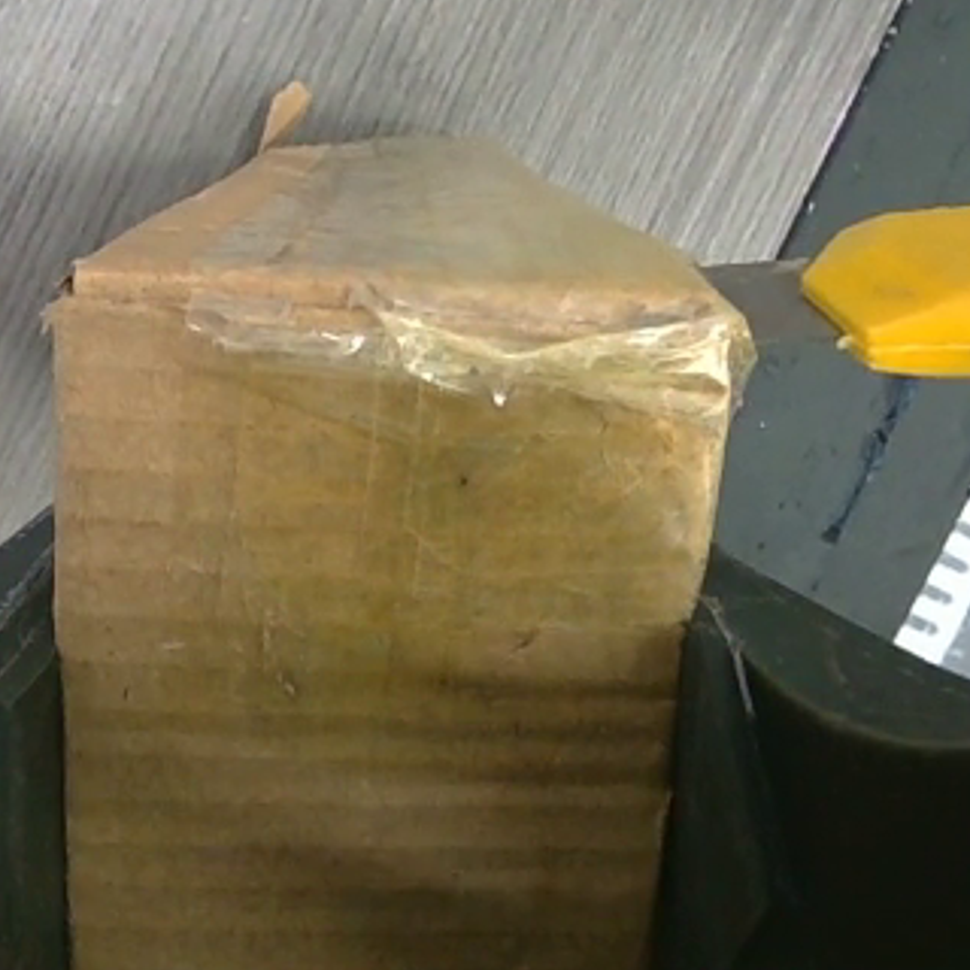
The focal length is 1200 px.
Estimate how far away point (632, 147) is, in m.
0.296
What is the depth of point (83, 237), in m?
0.251
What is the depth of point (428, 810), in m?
0.094
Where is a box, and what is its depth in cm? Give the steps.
Location: (395, 404)
Opposite edges: (58, 603), (695, 598)
Size in pixels = sqrt((695 - 58)**2 + (603 - 598)**2) = 637 px
True size ~ 4.9 cm
Depth = focal length * true size / size in pixels = 1200 * 4.9 / 637 = 9.2 cm
